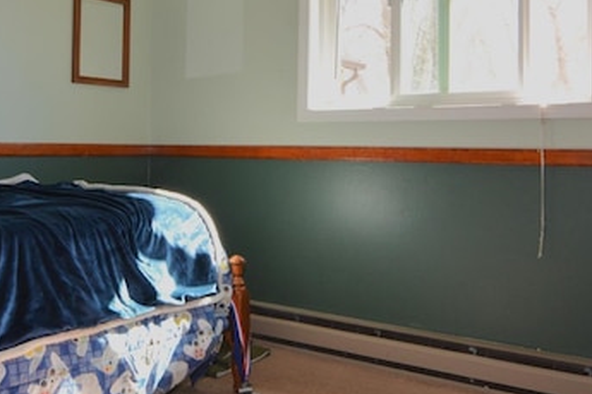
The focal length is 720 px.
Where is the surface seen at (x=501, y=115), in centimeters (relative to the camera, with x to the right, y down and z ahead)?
(80, -32, 284)

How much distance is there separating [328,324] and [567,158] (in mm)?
1277

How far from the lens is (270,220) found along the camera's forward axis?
3.53m

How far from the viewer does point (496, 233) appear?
9.56 feet

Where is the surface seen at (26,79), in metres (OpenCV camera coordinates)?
(-1.28, -0.56, 3.34)

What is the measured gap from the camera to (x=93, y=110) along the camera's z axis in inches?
145

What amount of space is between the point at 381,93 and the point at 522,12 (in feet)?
2.28

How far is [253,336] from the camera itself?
3.57 m

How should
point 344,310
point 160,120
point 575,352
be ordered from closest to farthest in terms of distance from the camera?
point 575,352, point 344,310, point 160,120

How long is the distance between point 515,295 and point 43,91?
2.32 meters

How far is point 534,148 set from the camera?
280 centimetres

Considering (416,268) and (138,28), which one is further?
(138,28)

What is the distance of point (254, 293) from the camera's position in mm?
3621

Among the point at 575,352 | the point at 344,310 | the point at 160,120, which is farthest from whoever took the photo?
the point at 160,120

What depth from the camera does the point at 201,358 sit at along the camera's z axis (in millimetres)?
2616

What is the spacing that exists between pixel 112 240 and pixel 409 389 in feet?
4.39

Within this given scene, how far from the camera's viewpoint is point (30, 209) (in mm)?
2307

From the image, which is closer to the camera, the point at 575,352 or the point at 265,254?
the point at 575,352

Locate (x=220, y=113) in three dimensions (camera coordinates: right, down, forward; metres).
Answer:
(-0.39, -0.43, 3.67)

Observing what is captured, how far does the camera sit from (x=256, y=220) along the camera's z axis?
11.7 ft

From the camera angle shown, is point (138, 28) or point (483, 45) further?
point (138, 28)

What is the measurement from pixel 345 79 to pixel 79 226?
5.14 feet

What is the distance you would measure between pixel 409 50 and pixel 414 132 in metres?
0.38
